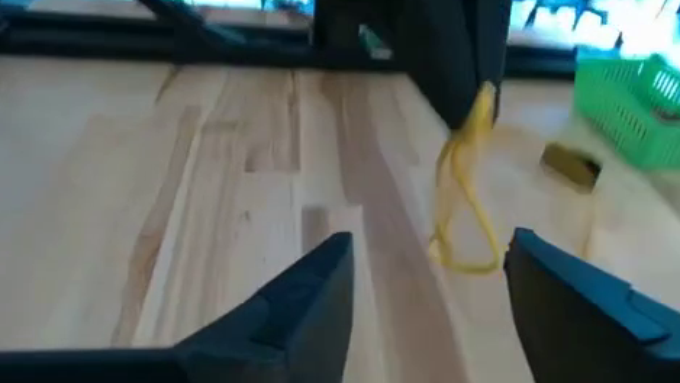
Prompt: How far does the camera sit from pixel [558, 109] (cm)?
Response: approximately 49.5 cm

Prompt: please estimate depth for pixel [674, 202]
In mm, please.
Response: approximately 378 mm

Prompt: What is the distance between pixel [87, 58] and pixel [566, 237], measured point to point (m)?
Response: approximately 0.486 m

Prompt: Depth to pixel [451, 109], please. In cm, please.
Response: approximately 11.9 cm

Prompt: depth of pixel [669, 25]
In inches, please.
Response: approximately 120.7 in

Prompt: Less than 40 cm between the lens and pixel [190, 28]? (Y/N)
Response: N

